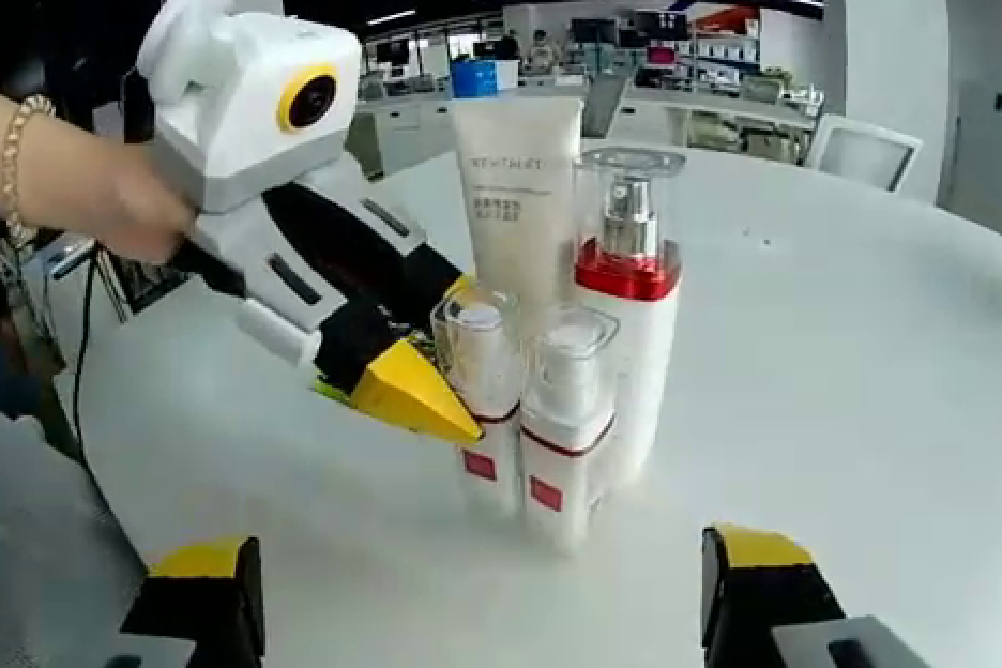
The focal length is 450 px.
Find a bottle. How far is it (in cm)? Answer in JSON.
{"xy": [568, 384], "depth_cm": 14.0}
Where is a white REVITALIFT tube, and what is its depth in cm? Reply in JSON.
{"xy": [517, 142], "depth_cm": 16.6}
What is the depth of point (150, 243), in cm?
16.0
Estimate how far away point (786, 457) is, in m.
0.216
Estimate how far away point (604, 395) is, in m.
0.148
